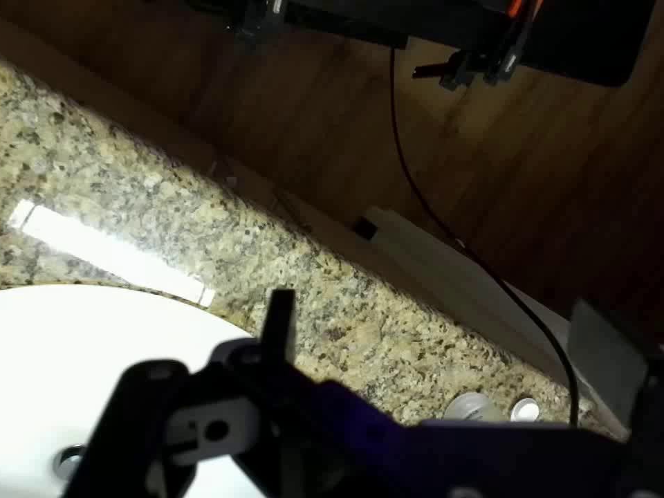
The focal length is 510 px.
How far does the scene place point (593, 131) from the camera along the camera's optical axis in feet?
5.435

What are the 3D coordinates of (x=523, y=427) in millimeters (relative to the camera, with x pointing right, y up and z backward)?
(37, -34, -96)

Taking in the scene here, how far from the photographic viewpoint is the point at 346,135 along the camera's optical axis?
4.827ft

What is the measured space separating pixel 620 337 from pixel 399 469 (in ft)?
0.293

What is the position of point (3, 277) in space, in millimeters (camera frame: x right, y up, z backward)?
(-272, -24, -428)

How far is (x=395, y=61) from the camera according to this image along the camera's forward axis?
1435 mm

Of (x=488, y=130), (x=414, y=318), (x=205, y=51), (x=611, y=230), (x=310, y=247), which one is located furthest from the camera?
(x=611, y=230)

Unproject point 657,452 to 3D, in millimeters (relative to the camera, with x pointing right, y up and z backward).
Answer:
(51, -32, -78)

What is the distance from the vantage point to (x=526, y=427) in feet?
0.313

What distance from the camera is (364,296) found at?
0.510 m

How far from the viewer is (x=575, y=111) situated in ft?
5.312

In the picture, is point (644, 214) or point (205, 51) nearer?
point (205, 51)

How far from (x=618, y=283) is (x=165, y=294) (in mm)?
1869

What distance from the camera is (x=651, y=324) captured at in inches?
78.20

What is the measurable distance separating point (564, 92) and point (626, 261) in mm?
701

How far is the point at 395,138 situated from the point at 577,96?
624 mm

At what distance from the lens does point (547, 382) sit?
0.607 m

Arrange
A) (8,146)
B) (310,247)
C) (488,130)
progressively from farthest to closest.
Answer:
1. (488,130)
2. (310,247)
3. (8,146)

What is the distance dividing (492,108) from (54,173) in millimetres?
1390

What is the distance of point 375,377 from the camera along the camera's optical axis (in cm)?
54.3

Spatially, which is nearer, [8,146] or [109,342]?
[8,146]

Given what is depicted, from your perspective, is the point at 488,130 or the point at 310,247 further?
the point at 488,130

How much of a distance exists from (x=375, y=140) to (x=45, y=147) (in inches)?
46.25
